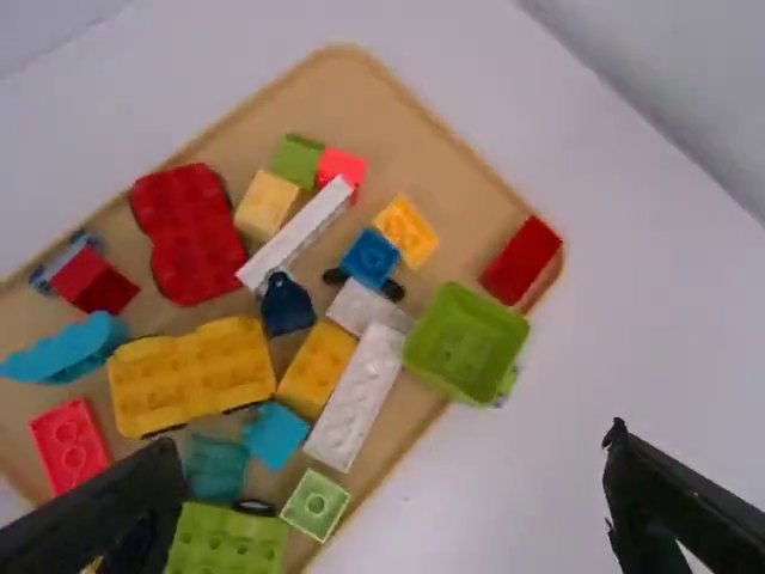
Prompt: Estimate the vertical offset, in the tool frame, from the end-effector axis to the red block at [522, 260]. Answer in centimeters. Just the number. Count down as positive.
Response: 5.9

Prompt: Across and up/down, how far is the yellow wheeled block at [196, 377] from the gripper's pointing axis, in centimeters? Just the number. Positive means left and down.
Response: (12.3, 10.3)

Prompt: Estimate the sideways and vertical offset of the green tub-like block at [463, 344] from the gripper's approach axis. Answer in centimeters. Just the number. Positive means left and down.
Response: (-4.7, 9.9)

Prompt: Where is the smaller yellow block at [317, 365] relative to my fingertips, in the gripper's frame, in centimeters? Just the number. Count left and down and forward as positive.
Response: (5.0, 10.6, 18.4)

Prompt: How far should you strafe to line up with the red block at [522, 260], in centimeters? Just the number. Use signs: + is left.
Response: -9.6

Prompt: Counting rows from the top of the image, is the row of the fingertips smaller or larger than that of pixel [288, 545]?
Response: smaller

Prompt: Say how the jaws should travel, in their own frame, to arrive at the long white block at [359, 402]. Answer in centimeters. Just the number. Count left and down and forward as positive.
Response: (2.3, 12.7, 17.3)

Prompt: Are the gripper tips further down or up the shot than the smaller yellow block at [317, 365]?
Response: down

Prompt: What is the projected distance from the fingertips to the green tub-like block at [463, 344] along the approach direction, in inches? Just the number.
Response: 7.8

